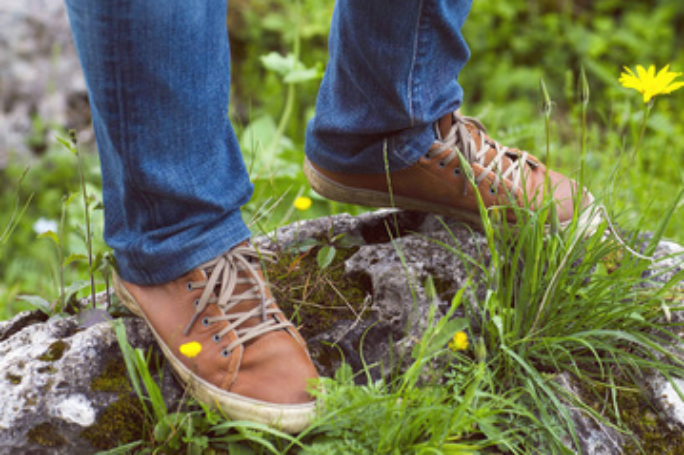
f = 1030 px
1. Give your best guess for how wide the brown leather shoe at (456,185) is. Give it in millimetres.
Approximately 102 millimetres
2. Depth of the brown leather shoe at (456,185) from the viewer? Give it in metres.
Approximately 1.047 metres
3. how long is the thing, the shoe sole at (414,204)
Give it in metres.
Approximately 0.302 metres
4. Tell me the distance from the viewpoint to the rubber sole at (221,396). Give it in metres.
Approximately 0.892 metres
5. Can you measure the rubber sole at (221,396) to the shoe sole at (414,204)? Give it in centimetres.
Approximately 29.1 centimetres
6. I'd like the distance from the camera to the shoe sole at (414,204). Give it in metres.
Approximately 1.072 metres
